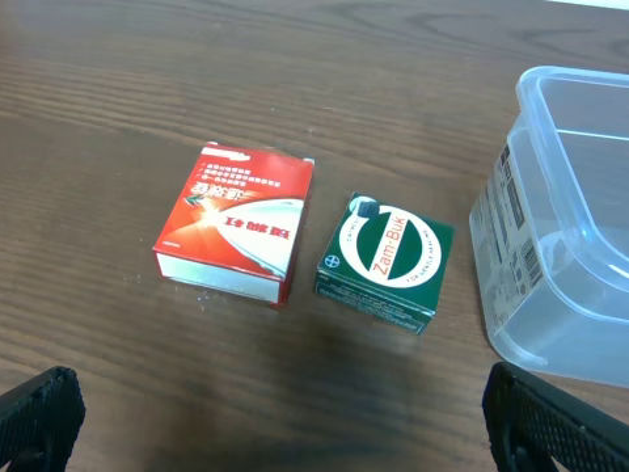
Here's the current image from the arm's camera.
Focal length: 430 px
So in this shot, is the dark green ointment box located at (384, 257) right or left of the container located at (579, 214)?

left

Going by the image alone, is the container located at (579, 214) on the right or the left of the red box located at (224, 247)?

right

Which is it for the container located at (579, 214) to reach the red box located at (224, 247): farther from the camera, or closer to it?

farther

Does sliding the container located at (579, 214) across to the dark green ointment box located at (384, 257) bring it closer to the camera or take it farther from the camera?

farther

